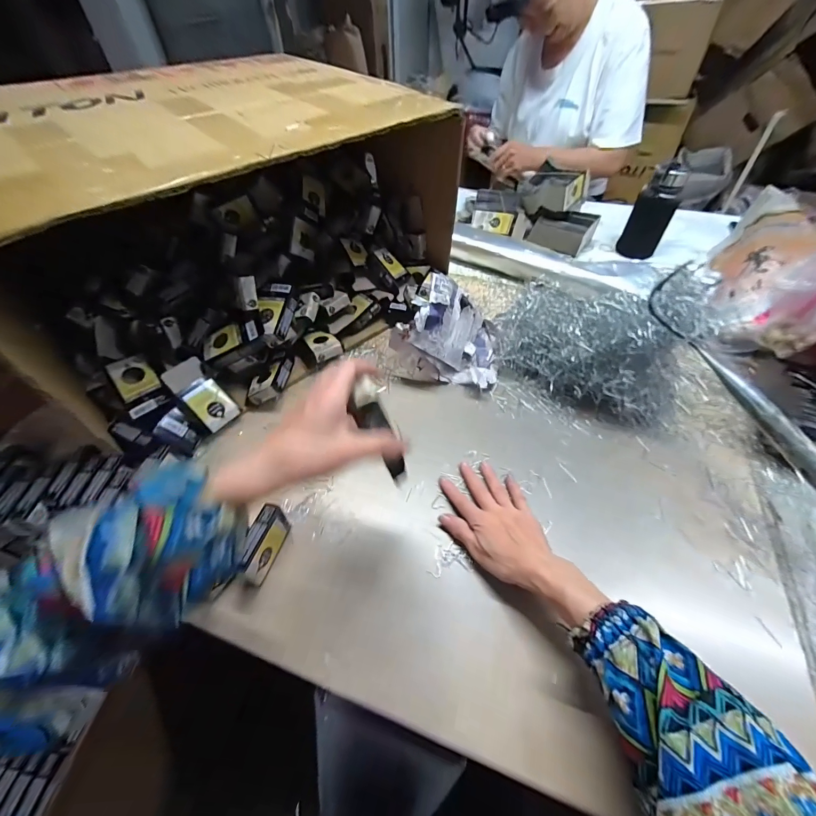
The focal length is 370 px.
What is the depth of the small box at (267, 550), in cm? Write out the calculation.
Endpoints: (281, 508), (242, 583)
Physical size ≈ 9.2 cm
Size in pixels = √((281 - 242)² + (583 - 508)²) = 85 px
Distance from the camera = focal length × physical size / size in pixels = 370 × 9.2 / 85 = 40.0 cm
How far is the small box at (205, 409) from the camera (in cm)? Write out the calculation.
Endpoints: (192, 383), (228, 425)
Physical size ≈ 7.7 cm
Size in pixels = √((228 - 192)² + (425 - 383)²) = 55 px
Distance from the camera = focal length × physical size / size in pixels = 370 × 7.7 / 55 = 51.8 cm
